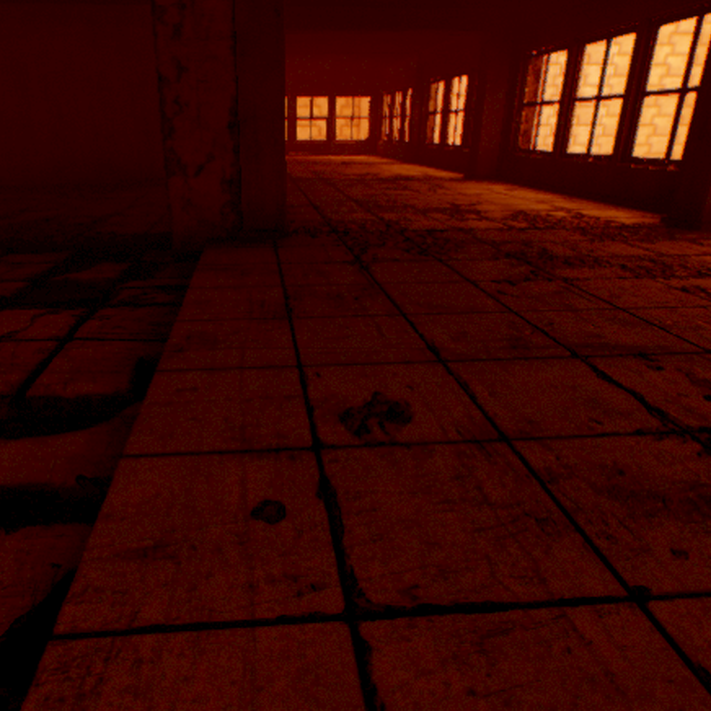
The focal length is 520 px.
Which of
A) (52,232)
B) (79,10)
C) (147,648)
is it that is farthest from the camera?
(79,10)

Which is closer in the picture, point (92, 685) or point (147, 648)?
point (92, 685)

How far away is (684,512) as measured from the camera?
1.37 m

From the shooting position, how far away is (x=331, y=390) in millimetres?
1837

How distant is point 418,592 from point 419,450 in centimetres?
50

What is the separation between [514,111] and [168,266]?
7.47m

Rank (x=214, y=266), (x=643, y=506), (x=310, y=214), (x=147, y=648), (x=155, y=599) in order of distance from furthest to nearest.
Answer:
(x=310, y=214)
(x=214, y=266)
(x=643, y=506)
(x=155, y=599)
(x=147, y=648)

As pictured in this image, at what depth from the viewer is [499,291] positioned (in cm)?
305

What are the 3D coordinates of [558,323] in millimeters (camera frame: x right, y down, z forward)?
(931, -158, 2578)

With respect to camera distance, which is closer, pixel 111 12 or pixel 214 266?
pixel 214 266

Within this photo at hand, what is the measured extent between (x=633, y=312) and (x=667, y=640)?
2055 millimetres

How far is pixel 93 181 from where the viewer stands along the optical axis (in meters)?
8.19

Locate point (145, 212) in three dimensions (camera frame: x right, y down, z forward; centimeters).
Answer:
(-234, -159, 547)

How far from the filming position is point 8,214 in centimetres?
521

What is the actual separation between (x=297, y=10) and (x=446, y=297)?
286 inches

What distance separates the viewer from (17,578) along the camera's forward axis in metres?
1.11

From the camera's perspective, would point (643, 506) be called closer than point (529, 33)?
Yes

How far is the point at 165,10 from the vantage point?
3504mm

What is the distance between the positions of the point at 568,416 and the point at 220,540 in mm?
1161

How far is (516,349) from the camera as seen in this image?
226 centimetres

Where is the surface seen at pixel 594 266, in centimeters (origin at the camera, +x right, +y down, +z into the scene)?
(155, -60, 366)

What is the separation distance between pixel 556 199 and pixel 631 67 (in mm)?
1613

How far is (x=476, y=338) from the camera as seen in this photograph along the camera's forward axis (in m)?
2.36
